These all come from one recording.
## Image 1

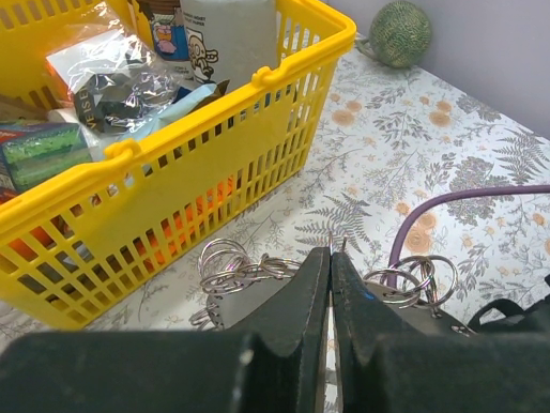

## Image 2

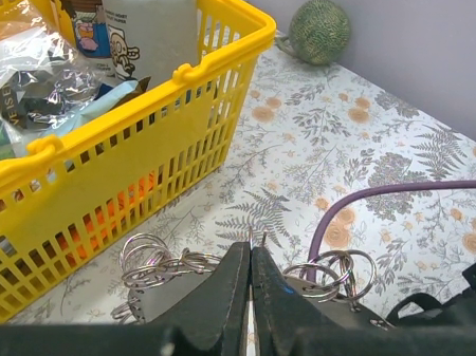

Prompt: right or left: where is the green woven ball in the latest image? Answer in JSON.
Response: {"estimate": "right"}

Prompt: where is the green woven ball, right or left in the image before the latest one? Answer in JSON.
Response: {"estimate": "right"}

